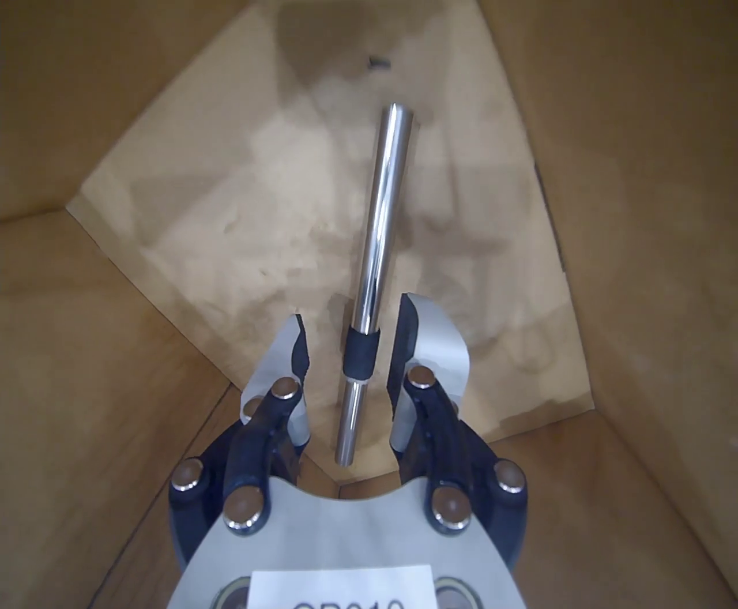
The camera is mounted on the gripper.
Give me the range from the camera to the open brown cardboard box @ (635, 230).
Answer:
8.0 centimetres
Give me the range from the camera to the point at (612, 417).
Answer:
16.9 centimetres
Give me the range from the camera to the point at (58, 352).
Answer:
11.7 centimetres
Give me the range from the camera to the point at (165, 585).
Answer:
11.5 centimetres
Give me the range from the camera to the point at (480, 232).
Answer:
14.0 centimetres
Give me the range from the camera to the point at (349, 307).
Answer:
16.6 centimetres
